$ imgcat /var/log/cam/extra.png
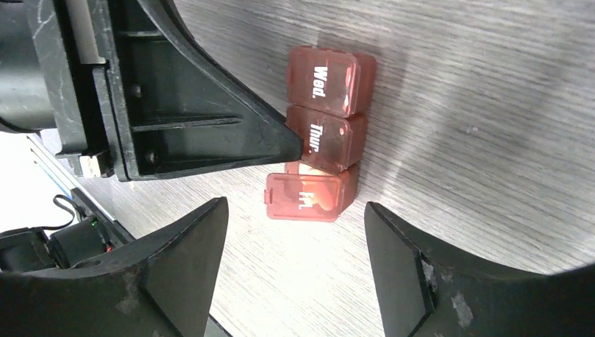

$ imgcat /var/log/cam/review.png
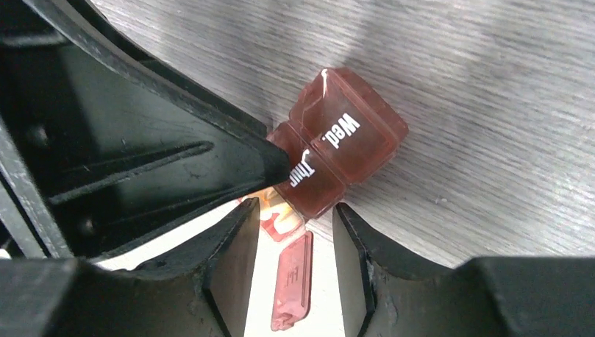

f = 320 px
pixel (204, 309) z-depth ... 6.7cm
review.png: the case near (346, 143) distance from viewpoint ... 11.8cm
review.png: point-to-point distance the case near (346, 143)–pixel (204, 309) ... 7.4cm
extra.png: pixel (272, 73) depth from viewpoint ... 19.5cm
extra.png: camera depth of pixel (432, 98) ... 14.3cm
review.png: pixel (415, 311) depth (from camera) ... 5.1cm
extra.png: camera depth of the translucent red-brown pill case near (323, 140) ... 15.8cm
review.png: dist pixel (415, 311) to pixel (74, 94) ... 9.9cm
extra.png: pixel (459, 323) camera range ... 6.3cm
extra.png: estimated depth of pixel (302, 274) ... 24.2cm
